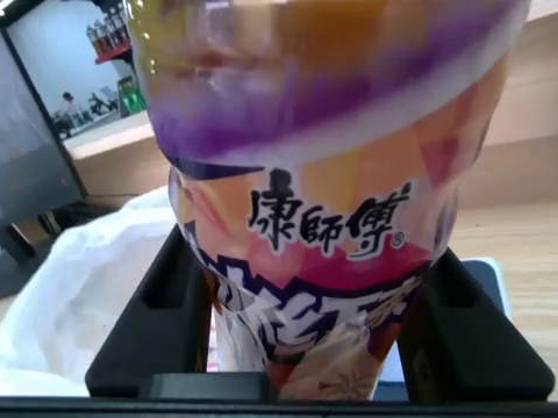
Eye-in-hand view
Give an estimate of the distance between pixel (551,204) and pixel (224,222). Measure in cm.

38.9 centimetres

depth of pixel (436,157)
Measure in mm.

61 millimetres

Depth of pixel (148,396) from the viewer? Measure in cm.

6.0 centimetres

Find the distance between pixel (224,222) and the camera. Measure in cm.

6.8 centimetres

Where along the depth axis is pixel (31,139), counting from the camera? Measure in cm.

60.8 centimetres

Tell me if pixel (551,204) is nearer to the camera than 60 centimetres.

yes

